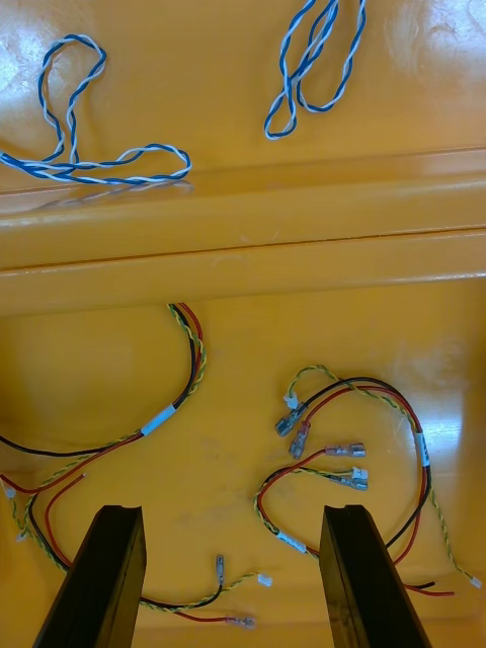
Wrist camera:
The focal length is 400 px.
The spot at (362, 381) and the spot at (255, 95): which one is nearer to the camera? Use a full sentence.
Weighing the spot at (362, 381) against the spot at (255, 95) for camera distance, the nearer is the spot at (255, 95).
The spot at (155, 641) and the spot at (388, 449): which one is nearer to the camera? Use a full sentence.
Weighing the spot at (155, 641) against the spot at (388, 449) for camera distance, the nearer is the spot at (388, 449).
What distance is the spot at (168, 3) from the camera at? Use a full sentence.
Looking through the camera, the spot at (168, 3) is about 14.4 cm away.
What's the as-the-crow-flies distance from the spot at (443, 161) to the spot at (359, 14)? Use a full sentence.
Measured point to point, the spot at (443, 161) and the spot at (359, 14) are 6.2 cm apart.
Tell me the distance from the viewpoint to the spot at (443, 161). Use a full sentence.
The spot at (443, 161) appears at a camera distance of 15.0 cm.
